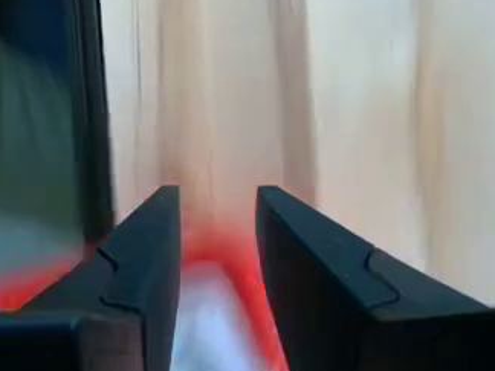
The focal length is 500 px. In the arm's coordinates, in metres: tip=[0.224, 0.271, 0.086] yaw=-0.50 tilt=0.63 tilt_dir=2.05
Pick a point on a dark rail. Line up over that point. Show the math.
Dark rail: at (83, 27)
Going straight down, the gripper lands at: (328, 165)
Error right in the image ≈ -0.109 m
Error up in the image ≈ 0.059 m
Image right, in the arm's axes = (cos(yaw), sin(yaw)) = (cos(-0.50), sin(-0.50)) = (0.878, -0.479)
Image up, in the arm's axes = (-sin(yaw), cos(yaw)) = (0.479, 0.878)
Move = error right * image right + error up * image up = -0.109 * (0.878, -0.479) + 0.059 * (0.479, 0.878) = (-0.067, 0.104) m
Goal = tip + move = (0.224, 0.271) + (-0.067, 0.104) = (0.157, 0.375) m
Length of the move = sqrt((-0.067)^2 + 0.104^2) = 0.124 m
Already lined up (within 0.02 m)? 0.124 >= 0.02, so no
